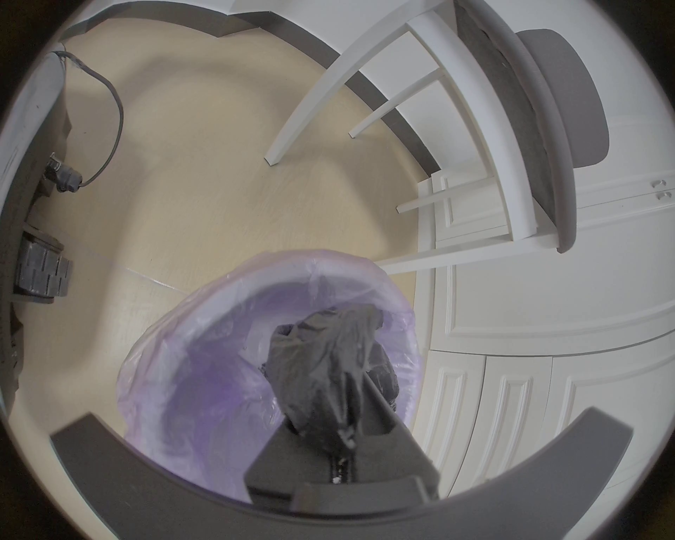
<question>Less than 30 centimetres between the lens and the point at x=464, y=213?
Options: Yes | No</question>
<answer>No</answer>
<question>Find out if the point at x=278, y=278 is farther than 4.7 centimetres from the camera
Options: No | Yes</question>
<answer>Yes</answer>
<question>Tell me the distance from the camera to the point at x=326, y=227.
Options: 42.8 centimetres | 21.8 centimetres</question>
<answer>42.8 centimetres</answer>
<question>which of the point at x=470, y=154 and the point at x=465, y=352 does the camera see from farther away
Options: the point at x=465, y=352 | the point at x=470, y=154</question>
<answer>the point at x=470, y=154</answer>
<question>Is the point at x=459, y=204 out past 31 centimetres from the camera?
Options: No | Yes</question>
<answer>Yes</answer>
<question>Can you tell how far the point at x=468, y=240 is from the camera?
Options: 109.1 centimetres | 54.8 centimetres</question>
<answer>54.8 centimetres</answer>
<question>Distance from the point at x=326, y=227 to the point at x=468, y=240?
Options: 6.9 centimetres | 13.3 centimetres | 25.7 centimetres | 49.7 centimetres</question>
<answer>49.7 centimetres</answer>
